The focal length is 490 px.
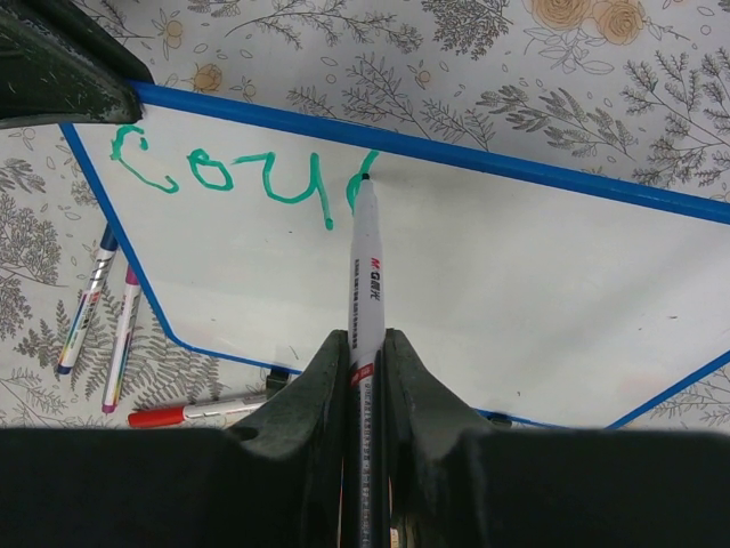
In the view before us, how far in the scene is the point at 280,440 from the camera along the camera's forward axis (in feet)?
0.23

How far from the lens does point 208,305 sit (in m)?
0.28

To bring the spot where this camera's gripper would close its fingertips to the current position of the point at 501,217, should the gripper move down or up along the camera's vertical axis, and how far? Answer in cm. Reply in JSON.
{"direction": "up", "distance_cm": 4.1}

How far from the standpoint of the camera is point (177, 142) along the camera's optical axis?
0.18 meters

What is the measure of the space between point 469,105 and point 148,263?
223 mm

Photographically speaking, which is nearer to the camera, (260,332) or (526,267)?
(526,267)

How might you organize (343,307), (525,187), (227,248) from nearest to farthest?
1. (525,187)
2. (227,248)
3. (343,307)

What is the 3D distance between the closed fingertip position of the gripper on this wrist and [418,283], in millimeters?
82

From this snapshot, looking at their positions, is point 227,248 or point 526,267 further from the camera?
point 227,248

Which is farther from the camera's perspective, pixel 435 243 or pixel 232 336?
pixel 232 336

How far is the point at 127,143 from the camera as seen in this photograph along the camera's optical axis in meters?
0.19

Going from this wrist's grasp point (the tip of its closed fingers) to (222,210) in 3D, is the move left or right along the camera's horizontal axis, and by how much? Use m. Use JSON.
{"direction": "left", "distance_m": 0.061}

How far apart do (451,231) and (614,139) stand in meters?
0.20

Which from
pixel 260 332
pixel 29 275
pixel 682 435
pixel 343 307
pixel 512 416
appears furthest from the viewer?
pixel 29 275

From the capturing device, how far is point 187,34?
0.33m

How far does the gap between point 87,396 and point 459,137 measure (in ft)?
1.08

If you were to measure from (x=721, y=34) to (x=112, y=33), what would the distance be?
402mm

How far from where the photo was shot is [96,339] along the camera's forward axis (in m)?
0.36

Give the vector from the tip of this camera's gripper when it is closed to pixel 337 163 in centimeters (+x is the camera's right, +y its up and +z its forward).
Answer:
(-1.1, 5.9, 2.7)

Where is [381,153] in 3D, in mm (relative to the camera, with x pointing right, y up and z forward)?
(6, 41, 168)

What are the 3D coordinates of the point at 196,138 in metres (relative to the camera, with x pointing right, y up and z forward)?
(-0.061, 0.049, 0.179)

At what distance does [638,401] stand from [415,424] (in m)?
0.25

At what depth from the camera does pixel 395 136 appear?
16.5cm

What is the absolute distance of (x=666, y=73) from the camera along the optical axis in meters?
0.32

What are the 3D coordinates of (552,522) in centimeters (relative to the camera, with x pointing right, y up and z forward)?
(1.2, -1.5, 3.0)

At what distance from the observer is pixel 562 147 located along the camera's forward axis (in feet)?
1.08

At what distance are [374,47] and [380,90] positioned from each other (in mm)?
28
